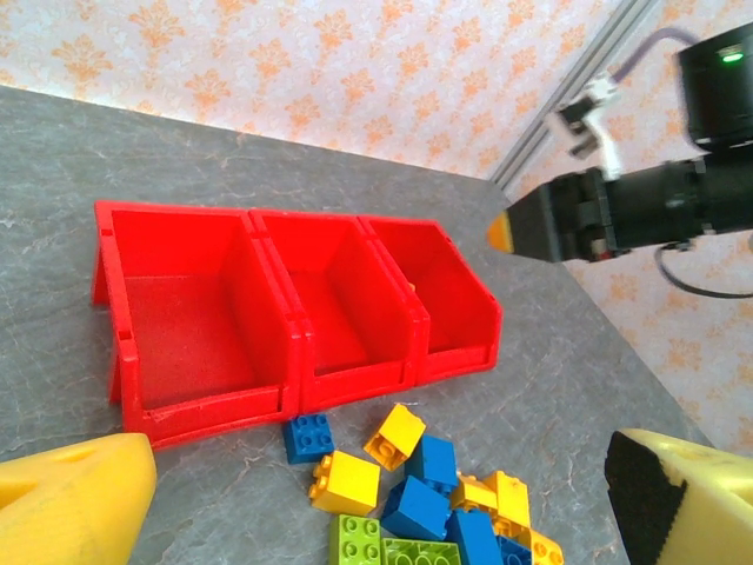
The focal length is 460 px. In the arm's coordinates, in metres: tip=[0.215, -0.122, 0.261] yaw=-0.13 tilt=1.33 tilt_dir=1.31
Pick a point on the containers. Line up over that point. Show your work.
Containers: at (213, 406)
Spot straight below the gripper: below the image
Gap right in the image ≈ -0.015 m
Gap up in the image ≈ 0.129 m
Image right, in the arm's axes = (cos(yaw), sin(yaw)) = (cos(-0.13), sin(-0.13)) = (0.992, -0.130)
Image up, in the arm's axes = (-sin(yaw), cos(yaw)) = (0.130, 0.992)
Move = gap right × image right + gap up × image up = -0.015 × (0.992, -0.130) + 0.129 × (0.130, 0.992) = (0.002, 0.130) m
Goal = tip + move = (0.215, -0.122) + (0.002, 0.130) = (0.217, 0.008) m
Length of the move = √(0.002² + 0.130²) = 0.130 m
Lined up before moving (within 0.02 m)? 0.130 ≥ 0.02, so no
